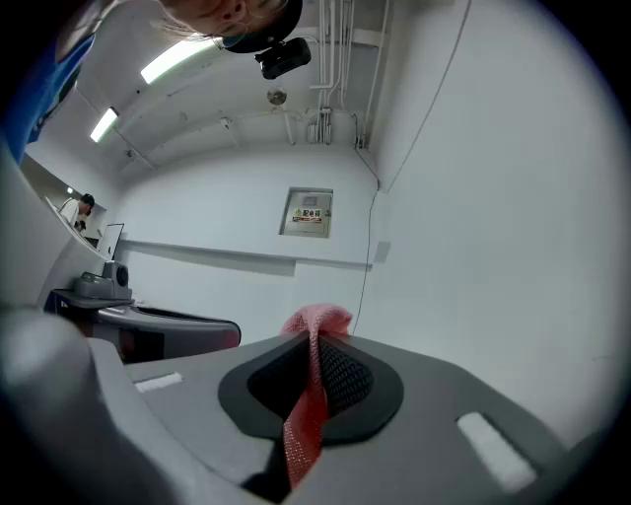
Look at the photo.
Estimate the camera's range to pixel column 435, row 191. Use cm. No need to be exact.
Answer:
60 cm
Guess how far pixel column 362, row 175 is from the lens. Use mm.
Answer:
1456 mm
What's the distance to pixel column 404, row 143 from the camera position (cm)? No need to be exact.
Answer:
85 cm
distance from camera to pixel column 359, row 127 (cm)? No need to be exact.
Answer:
136 cm
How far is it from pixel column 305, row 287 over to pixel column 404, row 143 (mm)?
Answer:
1393 mm
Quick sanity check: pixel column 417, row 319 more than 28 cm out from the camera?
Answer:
Yep
